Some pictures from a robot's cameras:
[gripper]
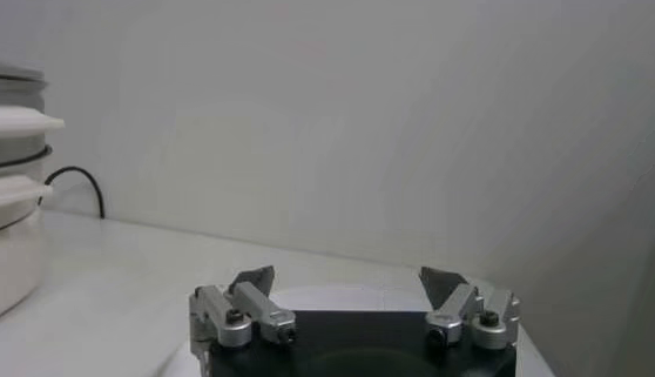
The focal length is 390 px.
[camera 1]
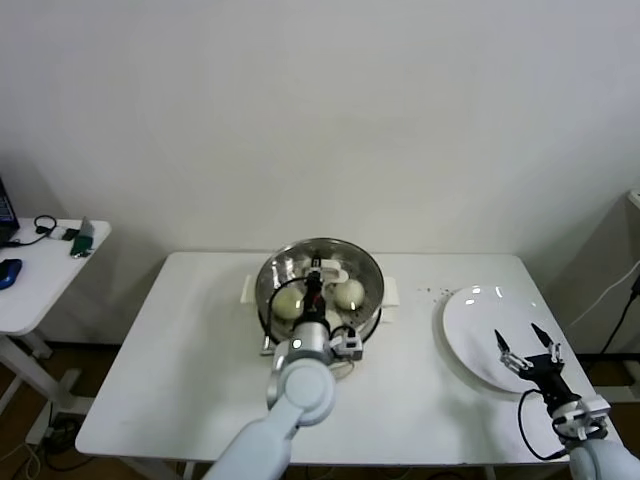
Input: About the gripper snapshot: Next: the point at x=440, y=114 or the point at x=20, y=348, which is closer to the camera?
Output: The point at x=20, y=348.
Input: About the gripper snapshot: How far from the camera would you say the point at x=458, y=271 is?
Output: About 60.5 cm.
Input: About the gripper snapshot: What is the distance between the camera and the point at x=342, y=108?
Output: About 57.0 cm.
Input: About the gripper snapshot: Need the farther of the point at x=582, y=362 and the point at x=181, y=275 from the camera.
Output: The point at x=582, y=362.
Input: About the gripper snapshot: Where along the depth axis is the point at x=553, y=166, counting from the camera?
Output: About 55.2 cm.
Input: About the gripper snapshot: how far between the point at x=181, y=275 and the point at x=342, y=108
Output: About 32.0 cm.
